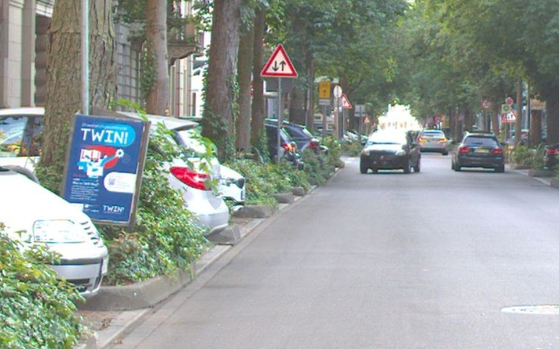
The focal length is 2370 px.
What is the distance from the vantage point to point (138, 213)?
778 inches

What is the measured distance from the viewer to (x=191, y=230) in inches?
823

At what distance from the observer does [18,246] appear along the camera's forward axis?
14.7 metres

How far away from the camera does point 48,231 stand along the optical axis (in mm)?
16250

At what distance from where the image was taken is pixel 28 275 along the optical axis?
14014mm

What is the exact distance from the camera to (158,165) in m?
19.7

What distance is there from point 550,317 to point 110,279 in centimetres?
323

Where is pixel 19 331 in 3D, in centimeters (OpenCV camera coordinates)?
(-141, 85, 1300)

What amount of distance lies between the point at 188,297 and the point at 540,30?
56684 mm

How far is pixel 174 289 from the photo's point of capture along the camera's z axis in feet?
63.4

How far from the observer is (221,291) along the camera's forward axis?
67.7ft

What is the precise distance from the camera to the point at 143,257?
19.2m

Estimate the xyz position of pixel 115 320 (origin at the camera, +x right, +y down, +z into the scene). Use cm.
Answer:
(-121, 106, 1756)

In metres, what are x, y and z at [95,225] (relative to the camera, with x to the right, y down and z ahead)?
(-1.29, 0.36, 16.67)
